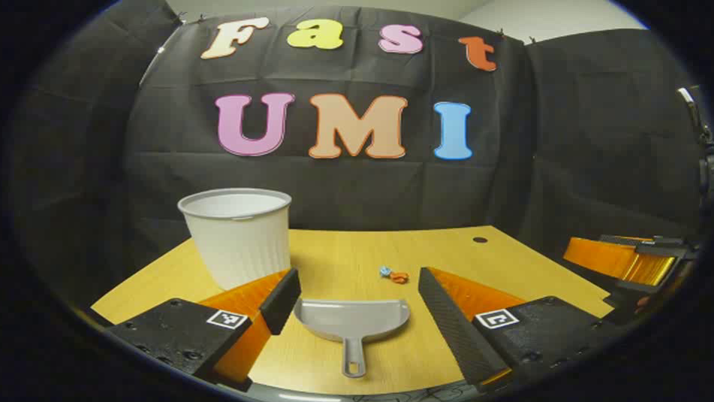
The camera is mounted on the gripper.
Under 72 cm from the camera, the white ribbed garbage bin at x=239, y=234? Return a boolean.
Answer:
true
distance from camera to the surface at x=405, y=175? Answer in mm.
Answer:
807 mm.
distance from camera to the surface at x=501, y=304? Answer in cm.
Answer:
That's 8.5 cm.
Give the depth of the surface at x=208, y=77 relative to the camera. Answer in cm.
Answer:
I'd say 67.2 cm.
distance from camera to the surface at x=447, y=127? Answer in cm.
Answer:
Looks like 77.7 cm.
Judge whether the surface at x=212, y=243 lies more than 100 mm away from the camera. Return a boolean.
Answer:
true
